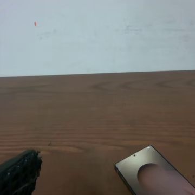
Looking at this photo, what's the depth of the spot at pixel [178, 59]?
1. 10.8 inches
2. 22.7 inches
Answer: 2.
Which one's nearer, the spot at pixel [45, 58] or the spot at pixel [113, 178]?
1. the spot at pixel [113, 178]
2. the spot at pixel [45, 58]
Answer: 1.
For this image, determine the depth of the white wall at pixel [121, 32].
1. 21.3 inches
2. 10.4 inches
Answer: 1.
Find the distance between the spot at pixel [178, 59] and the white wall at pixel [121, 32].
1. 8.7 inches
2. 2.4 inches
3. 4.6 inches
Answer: 1.
